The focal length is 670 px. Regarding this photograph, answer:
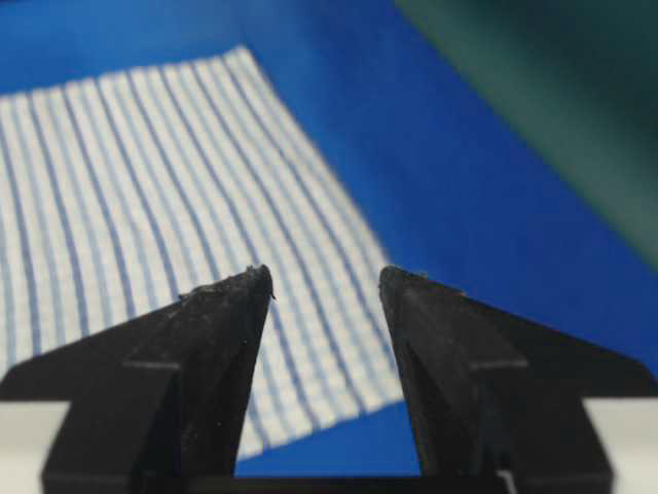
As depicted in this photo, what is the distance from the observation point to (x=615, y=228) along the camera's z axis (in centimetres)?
46.6

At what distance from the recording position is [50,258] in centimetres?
43.2

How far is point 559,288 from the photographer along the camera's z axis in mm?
432

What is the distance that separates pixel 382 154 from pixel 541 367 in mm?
440

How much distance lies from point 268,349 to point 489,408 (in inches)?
12.24

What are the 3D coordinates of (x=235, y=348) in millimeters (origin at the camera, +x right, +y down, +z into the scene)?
(-17, 17, 127)

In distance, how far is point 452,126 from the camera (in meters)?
0.55

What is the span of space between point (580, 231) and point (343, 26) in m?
0.32

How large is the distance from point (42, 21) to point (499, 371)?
0.66m

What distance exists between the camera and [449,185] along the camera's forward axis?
1.629 ft

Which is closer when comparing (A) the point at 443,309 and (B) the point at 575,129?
(A) the point at 443,309

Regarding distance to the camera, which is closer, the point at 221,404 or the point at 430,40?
the point at 221,404

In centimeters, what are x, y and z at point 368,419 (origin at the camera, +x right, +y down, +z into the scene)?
(2.4, 8.8, 36.2)

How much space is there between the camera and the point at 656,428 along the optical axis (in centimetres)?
7.8

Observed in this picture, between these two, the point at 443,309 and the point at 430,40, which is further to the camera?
the point at 430,40

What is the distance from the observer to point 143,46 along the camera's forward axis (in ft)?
2.00

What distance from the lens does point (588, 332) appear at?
1.336 ft

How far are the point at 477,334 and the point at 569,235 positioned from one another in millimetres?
395

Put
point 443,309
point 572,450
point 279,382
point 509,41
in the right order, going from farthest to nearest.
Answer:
point 509,41 → point 279,382 → point 443,309 → point 572,450

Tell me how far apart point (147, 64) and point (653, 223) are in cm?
42.9

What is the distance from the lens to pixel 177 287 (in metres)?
0.42

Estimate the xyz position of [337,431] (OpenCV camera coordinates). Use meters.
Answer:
(0.007, 0.093, 0.356)

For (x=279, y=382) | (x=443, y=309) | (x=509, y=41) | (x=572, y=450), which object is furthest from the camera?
(x=509, y=41)
